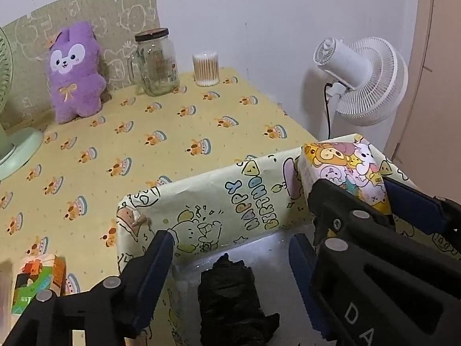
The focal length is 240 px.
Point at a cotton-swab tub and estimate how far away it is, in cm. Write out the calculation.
Position in the image: (206, 68)
Edge pixels: (193, 70), (219, 68)
Span in the image = √((219 − 193)² + (70 − 68)²) = 26 px
Physical span ≈ 5.5 cm
Depth = focal length × physical span / span in the image = 240 × 5.5 / 26 = 50.8 cm
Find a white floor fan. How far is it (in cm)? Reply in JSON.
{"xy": [364, 81], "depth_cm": 56.5}
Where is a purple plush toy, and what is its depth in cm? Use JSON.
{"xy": [73, 71], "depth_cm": 39.4}
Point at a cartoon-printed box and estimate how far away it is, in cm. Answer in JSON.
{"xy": [210, 205], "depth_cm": 16.1}
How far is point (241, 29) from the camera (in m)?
0.57
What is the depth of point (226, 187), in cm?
15.7
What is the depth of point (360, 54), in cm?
56.5
